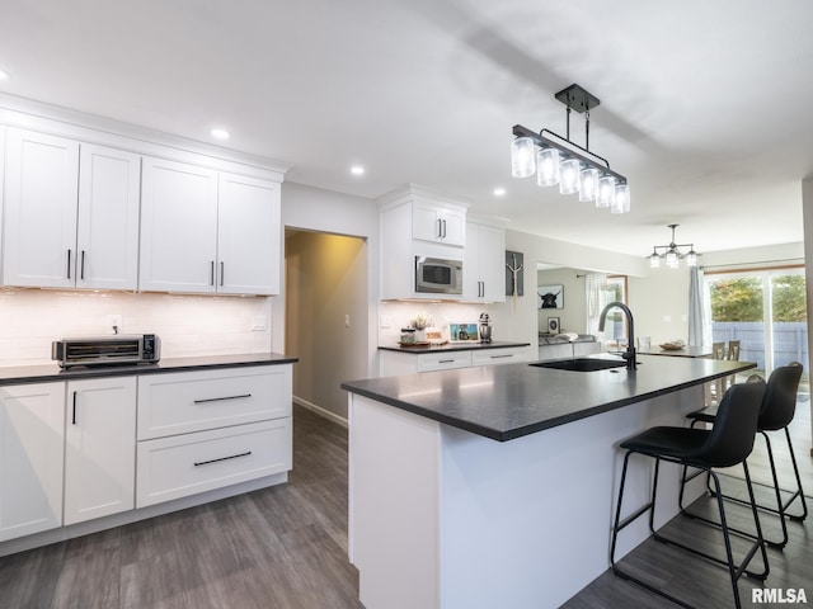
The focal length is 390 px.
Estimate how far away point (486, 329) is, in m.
4.695
